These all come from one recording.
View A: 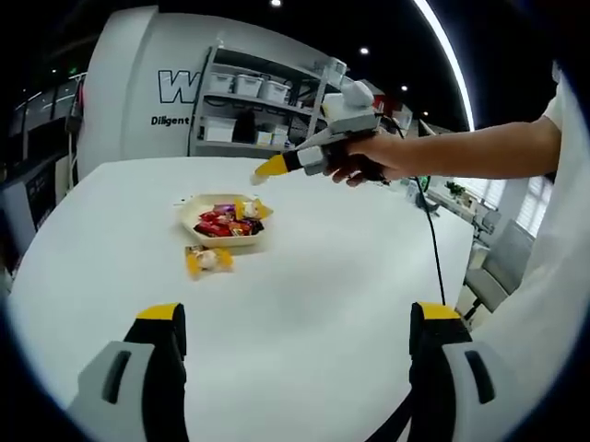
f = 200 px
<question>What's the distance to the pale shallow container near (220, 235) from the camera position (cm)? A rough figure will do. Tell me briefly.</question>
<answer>Estimated at 35 cm.</answer>
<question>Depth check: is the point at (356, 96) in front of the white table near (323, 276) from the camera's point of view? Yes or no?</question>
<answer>yes</answer>
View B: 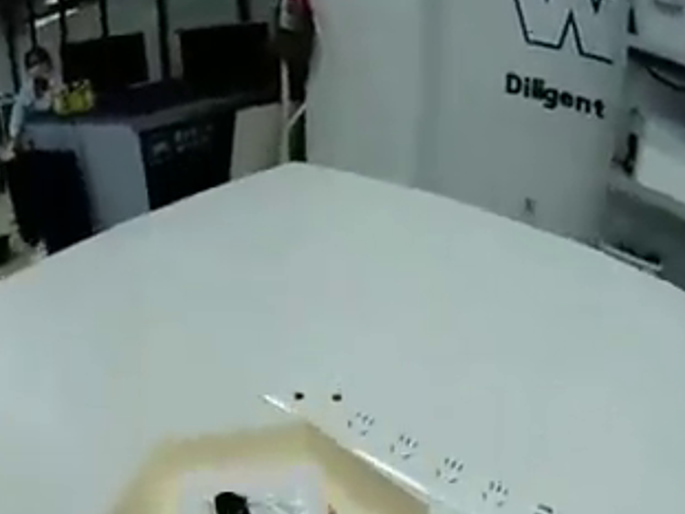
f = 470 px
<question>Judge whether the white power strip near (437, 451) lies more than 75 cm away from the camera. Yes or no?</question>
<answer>no</answer>
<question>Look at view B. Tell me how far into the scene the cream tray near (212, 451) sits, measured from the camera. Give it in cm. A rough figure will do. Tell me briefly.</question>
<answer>Estimated at 30 cm.</answer>
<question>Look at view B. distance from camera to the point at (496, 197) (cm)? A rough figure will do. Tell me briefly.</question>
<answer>Looks like 246 cm.</answer>
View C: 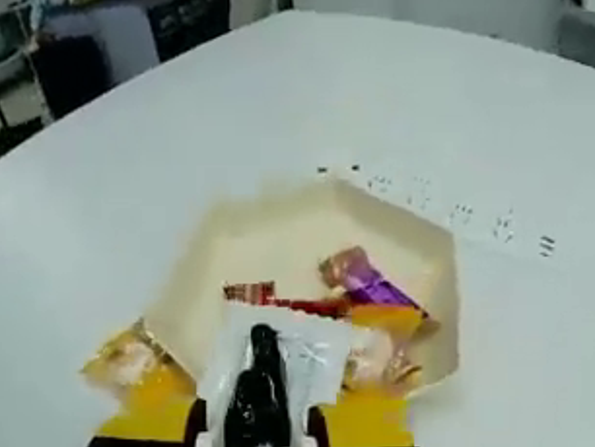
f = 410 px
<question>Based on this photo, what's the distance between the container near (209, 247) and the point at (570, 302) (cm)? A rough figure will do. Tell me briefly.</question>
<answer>They're about 30 cm apart.</answer>
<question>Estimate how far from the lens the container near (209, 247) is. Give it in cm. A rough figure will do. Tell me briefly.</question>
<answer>32 cm, roughly.</answer>
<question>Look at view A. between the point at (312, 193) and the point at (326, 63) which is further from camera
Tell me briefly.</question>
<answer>The point at (326, 63).</answer>
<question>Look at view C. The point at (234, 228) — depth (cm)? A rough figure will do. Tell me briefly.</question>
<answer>Roughly 34 cm.</answer>
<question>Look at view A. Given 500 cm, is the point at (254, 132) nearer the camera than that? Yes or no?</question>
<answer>yes</answer>
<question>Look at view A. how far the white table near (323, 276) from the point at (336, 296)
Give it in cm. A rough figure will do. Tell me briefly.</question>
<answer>About 5 cm apart.</answer>
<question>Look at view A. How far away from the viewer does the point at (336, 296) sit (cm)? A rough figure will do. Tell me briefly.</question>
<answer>Depth: 30 cm.</answer>
